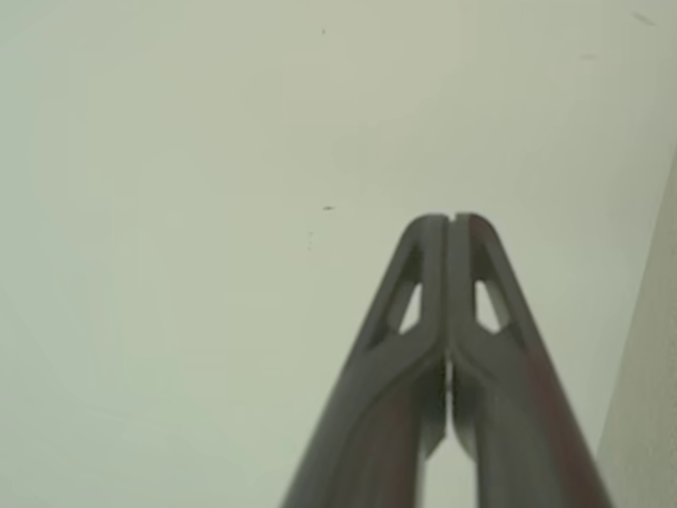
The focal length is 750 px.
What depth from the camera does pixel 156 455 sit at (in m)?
0.734

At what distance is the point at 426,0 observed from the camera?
50.3 cm

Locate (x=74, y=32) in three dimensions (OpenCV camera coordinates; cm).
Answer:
(-18.1, -15.4, 53.9)

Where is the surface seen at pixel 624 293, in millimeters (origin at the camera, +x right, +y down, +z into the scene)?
(247, 36, 624)

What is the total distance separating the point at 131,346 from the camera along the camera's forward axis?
680 mm

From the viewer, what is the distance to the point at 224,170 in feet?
1.916

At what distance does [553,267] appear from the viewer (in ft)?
2.042

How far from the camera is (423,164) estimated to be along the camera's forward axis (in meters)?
0.577

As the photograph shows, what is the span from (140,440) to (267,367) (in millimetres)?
143

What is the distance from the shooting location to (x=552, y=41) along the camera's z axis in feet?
1.668

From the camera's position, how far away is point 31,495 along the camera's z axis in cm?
76.8

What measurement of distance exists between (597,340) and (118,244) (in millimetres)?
415

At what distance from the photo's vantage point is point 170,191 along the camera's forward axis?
601mm

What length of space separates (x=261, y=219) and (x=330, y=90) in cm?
11.8

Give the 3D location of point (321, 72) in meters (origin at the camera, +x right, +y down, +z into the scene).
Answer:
(-0.012, -0.131, 0.541)
